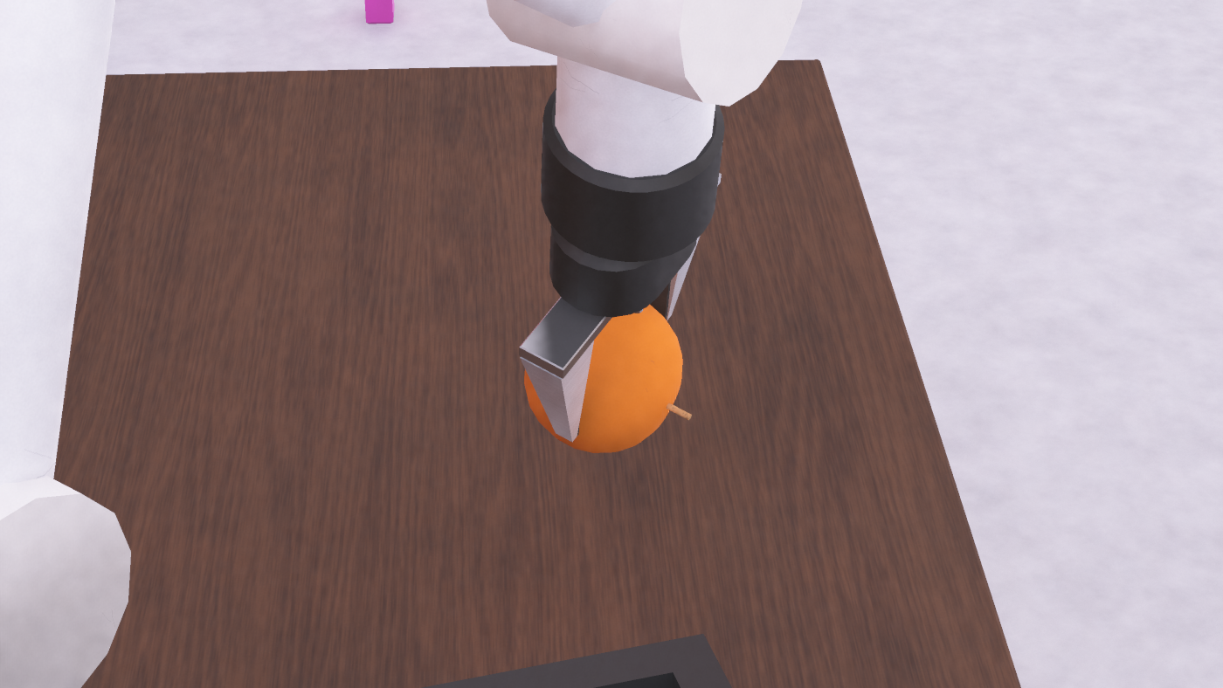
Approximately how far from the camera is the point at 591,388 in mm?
852

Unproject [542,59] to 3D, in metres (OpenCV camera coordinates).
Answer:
(-0.097, -0.403, 3.161)

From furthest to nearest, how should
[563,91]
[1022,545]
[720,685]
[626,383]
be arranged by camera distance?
[1022,545], [626,383], [563,91], [720,685]

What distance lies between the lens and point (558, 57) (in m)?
0.731

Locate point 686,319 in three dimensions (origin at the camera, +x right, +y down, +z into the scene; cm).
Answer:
(3.7, -1.2, 110.8)

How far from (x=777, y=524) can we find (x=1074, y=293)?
1713 millimetres

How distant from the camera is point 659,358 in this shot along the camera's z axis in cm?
86.1

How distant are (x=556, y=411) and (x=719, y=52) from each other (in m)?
0.196

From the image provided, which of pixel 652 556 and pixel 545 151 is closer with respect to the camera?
pixel 545 151

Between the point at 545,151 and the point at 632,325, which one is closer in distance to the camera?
the point at 545,151

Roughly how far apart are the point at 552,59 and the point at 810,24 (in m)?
0.396

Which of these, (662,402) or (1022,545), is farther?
(1022,545)

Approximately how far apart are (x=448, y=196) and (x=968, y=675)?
0.462m

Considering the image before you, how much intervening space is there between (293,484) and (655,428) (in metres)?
0.193

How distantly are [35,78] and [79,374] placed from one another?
0.525 m

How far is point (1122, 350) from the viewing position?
2.496 meters

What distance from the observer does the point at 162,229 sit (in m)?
1.186

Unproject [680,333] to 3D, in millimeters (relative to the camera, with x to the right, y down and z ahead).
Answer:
(34, -5, 1096)

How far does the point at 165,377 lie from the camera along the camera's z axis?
1.061 meters

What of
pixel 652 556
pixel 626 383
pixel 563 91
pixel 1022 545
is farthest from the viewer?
pixel 1022 545

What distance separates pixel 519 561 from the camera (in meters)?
0.939

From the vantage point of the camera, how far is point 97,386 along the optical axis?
3.460 ft

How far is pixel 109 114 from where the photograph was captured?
130.5 centimetres
